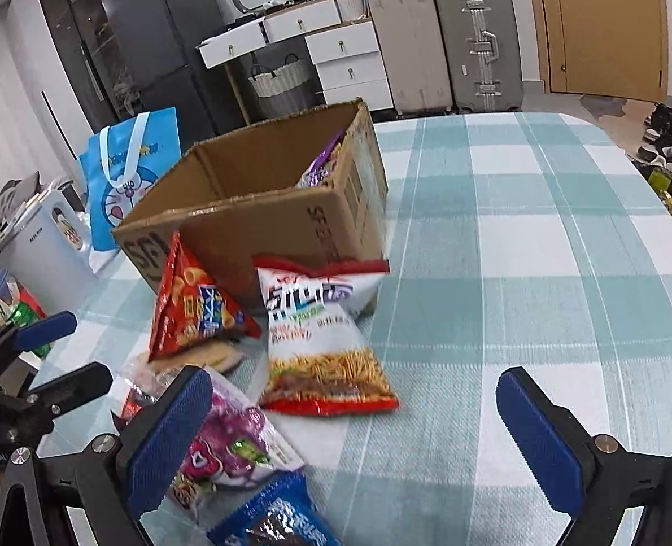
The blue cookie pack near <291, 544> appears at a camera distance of 0.13 meters.
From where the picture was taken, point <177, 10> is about 1.79 meters away.
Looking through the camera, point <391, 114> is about 1.87 meters away.
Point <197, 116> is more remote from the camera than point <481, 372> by 2.07 meters.
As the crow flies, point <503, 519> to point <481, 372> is 0.09 meters.
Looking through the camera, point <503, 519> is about 0.13 meters away.
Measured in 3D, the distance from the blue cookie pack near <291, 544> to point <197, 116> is 2.70 meters.
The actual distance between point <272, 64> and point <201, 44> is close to 0.55 meters.
